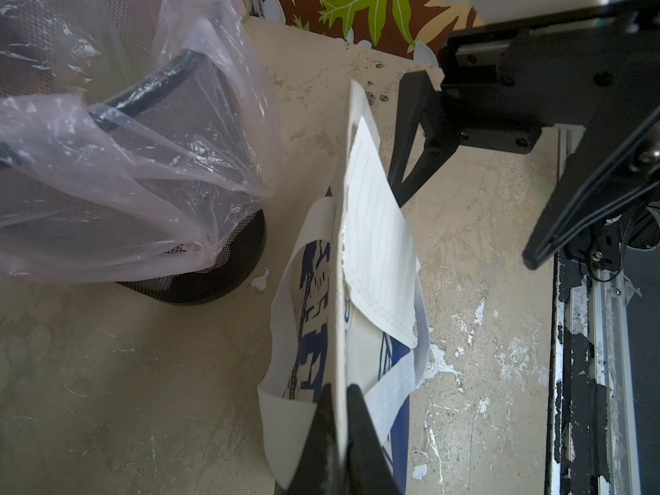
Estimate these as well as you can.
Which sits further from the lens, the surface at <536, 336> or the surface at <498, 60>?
surface at <536, 336>
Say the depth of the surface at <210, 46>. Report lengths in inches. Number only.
6.1
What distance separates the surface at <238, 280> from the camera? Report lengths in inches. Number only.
14.6
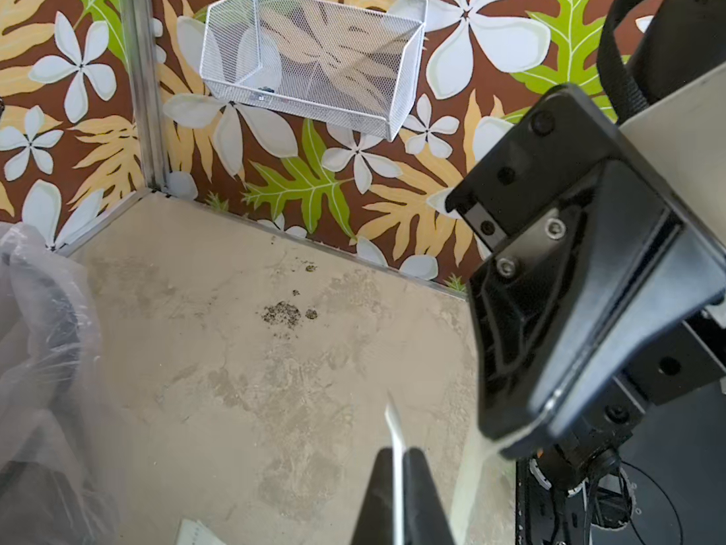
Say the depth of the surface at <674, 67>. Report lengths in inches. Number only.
6.5
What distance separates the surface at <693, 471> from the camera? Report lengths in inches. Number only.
23.8
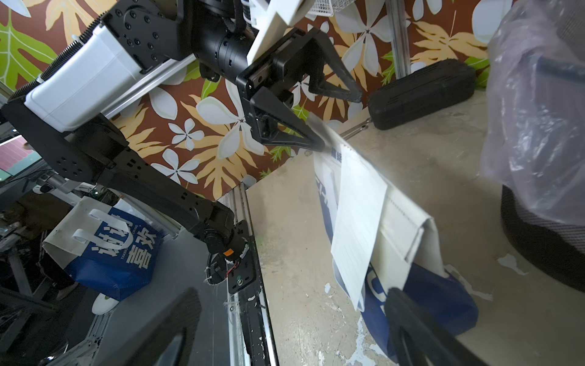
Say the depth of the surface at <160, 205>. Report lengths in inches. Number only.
15.7
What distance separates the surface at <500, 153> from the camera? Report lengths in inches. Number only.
7.9
